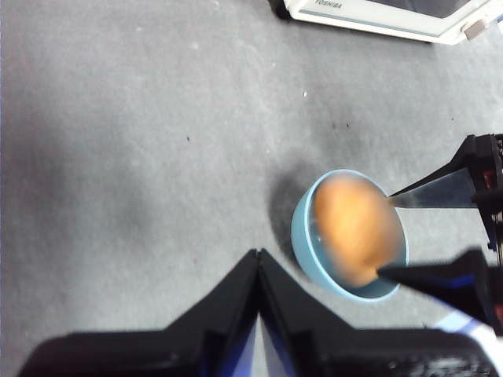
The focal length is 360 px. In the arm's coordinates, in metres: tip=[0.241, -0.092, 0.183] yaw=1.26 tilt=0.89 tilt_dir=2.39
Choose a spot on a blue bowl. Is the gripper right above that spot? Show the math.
Blue bowl: at (315, 262)
Where the gripper would land: (147, 316)
Gap right in the picture ≈ 0.120 m
Gap up in the picture ≈ 0.043 m
Picture right, in the arm's axes = (cos(yaw), sin(yaw)) = (cos(1.26), sin(1.26)) = (0.306, 0.952)
Picture up, in the arm's axes = (-sin(yaw), cos(yaw)) = (-0.952, 0.306)
Move = gap right × picture right + gap up × picture up = 0.120 × (0.306, 0.952) + 0.043 × (-0.952, 0.306) = (-0.004, 0.127) m
Target = tip + move = (0.241, -0.092) + (-0.004, 0.127) = (0.237, 0.035) m
Distance to move = √((-0.004)² + 0.127²) = 0.127 m
Lined up (within 0.02 m)? 0.127 ≥ 0.02, so no
